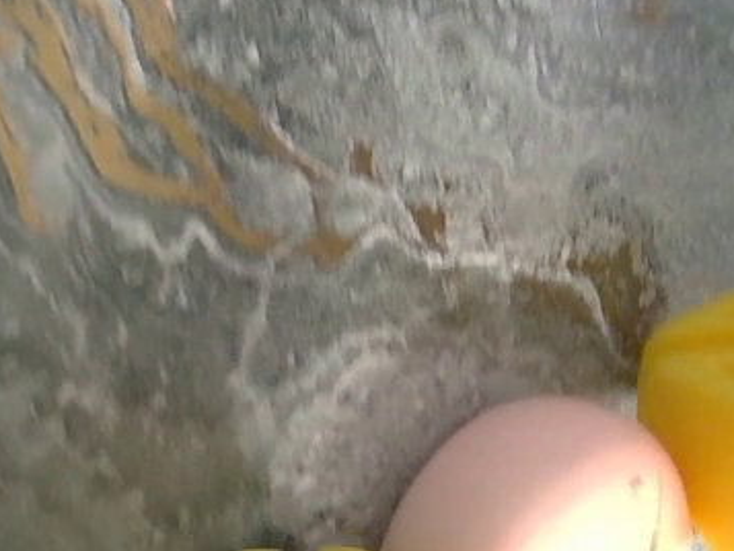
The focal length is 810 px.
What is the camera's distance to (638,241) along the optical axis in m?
0.13

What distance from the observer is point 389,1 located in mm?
89

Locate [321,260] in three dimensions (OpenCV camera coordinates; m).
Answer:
(-0.005, -0.002, 0.089)

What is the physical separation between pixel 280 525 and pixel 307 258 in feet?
0.10

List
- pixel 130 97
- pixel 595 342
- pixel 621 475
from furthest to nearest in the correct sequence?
pixel 595 342 → pixel 621 475 → pixel 130 97

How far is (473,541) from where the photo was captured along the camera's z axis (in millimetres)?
89

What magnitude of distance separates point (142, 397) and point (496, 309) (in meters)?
0.05

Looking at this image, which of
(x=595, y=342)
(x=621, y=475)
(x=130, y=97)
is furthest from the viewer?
(x=595, y=342)

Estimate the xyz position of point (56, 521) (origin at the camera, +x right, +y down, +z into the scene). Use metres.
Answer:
(-0.030, 0.024, 0.074)

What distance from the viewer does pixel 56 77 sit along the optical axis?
0.222 feet

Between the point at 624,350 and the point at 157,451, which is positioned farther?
the point at 624,350

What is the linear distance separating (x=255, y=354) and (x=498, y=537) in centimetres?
3.3

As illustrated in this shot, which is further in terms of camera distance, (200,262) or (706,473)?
(706,473)

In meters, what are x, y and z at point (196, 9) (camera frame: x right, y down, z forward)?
(-0.016, -0.025, 0.075)

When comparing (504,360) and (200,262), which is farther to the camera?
(504,360)

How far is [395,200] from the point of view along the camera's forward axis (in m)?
0.09

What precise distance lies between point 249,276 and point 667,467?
5.8cm

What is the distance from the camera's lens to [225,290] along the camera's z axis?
0.269ft

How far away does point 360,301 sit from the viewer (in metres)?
0.09

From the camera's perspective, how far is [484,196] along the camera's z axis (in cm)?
10.4

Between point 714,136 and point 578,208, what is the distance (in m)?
0.04

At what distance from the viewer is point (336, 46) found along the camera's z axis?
0.09 metres

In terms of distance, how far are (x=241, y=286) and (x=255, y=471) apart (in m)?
0.02
